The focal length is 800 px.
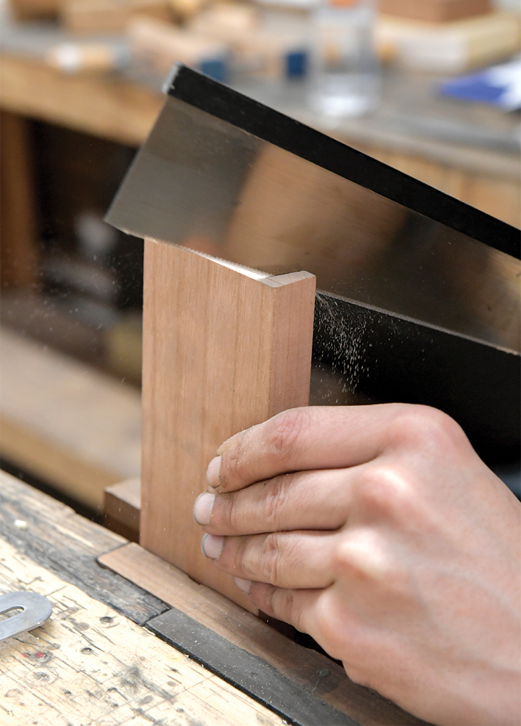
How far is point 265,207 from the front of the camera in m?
0.47

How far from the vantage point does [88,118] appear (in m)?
1.62

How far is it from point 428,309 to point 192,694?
0.26m

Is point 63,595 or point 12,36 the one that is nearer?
point 63,595

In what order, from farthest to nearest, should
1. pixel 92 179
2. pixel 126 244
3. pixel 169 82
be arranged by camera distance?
pixel 92 179
pixel 126 244
pixel 169 82

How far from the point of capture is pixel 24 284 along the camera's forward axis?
1.38 metres

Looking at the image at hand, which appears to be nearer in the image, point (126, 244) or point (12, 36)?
point (126, 244)

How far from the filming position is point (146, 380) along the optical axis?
504 millimetres

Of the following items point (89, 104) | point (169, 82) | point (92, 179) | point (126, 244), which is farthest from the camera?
point (92, 179)

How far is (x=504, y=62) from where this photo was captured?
1.81 metres

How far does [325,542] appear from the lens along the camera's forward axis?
1.26 ft

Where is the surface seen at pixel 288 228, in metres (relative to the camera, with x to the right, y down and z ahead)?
(0.02, -0.08, 0.47)

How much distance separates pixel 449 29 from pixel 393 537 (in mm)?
1676

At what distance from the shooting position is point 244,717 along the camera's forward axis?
382 mm

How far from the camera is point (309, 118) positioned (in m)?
1.42

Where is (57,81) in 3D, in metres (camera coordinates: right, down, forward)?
(-0.42, -0.58, 1.64)

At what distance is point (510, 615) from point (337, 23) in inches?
55.3

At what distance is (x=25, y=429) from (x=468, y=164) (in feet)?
2.64

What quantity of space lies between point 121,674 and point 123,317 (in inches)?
21.5

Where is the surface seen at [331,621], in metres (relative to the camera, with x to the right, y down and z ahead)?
(0.03, 0.12, 0.38)

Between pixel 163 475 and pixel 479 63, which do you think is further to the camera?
pixel 479 63

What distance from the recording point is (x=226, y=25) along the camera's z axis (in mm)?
1832

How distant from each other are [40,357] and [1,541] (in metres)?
0.97
